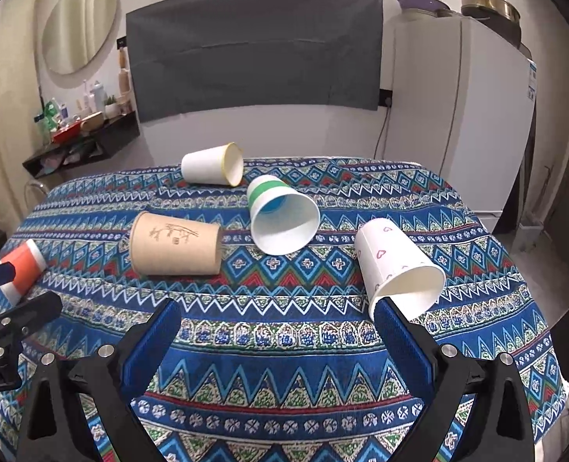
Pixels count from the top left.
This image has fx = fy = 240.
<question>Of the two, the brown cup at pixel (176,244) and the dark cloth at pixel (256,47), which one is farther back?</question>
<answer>The dark cloth.</answer>
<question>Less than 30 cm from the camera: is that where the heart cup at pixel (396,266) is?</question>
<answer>Yes.</answer>
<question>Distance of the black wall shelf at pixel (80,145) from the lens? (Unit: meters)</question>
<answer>0.745 m.</answer>
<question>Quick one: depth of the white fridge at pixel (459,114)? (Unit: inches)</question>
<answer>21.4 in.</answer>
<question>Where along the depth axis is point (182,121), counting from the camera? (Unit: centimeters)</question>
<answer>98.0 cm.</answer>
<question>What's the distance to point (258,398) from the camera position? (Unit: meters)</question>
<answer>0.150 m.</answer>
